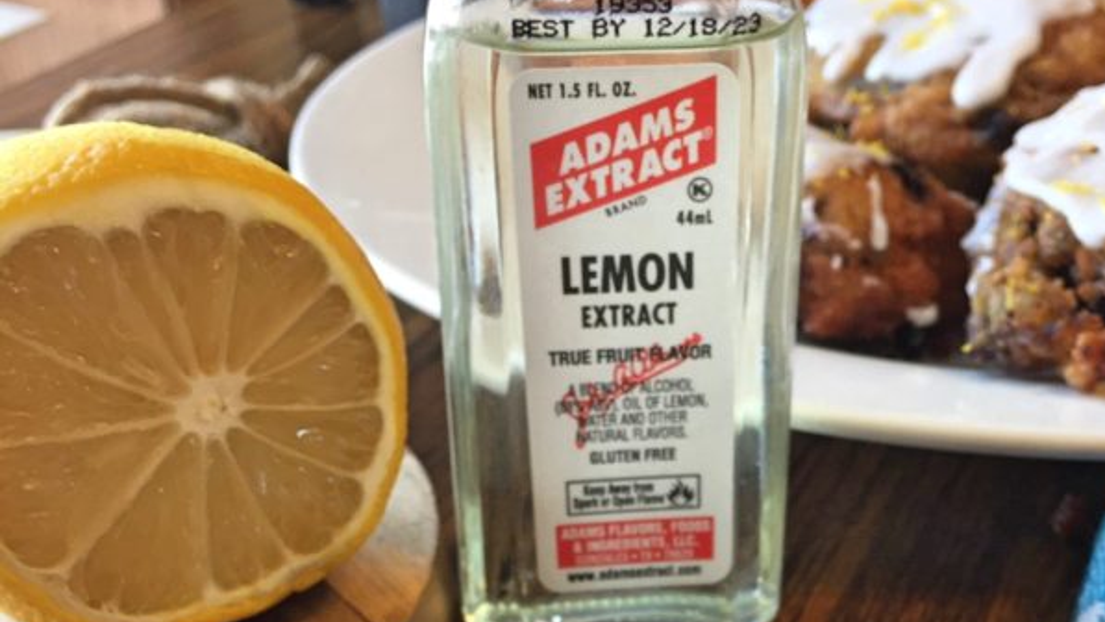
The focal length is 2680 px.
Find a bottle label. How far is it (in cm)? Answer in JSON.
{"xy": [628, 319], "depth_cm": 34.3}
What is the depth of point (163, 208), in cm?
33.0
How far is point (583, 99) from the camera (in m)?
0.326
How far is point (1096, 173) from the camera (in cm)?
39.4
